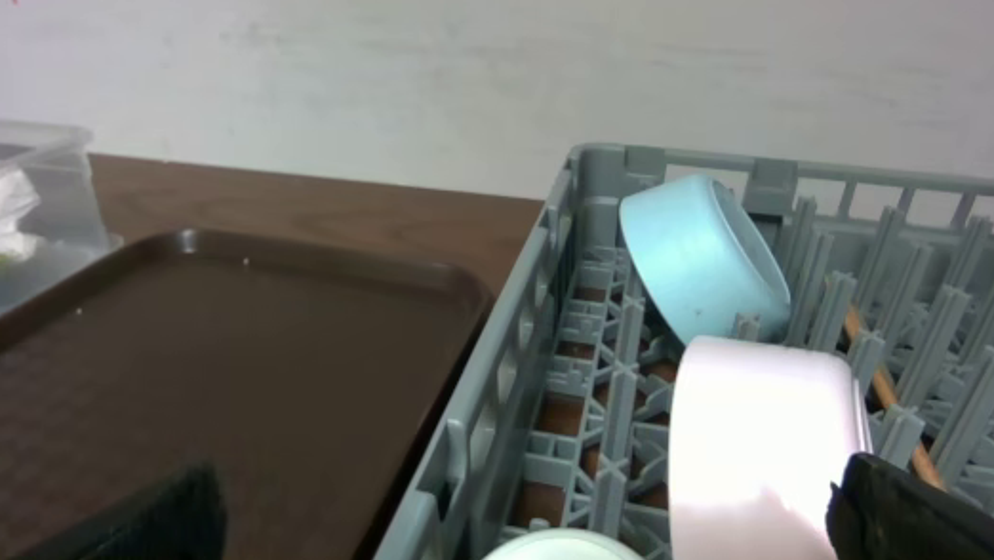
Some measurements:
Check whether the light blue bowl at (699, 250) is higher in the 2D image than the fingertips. Yes.
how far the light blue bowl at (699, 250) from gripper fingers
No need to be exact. I estimate 25 centimeters.
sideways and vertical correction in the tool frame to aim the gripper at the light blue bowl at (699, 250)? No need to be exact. The gripper should go 9 centimeters to the right and 4 centimeters down.
